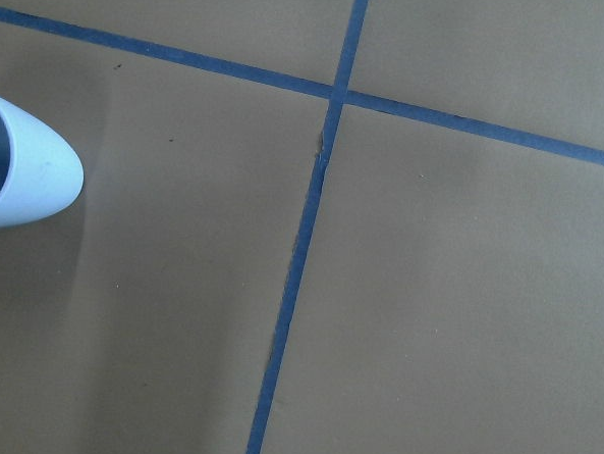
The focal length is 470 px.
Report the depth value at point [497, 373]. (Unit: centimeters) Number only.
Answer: 34.3
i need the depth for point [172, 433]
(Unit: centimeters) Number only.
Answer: 33.9
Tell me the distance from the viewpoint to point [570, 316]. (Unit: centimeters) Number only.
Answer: 34.3
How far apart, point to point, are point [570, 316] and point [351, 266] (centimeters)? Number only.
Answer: 16.4
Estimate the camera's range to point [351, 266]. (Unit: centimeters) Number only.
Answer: 34.1
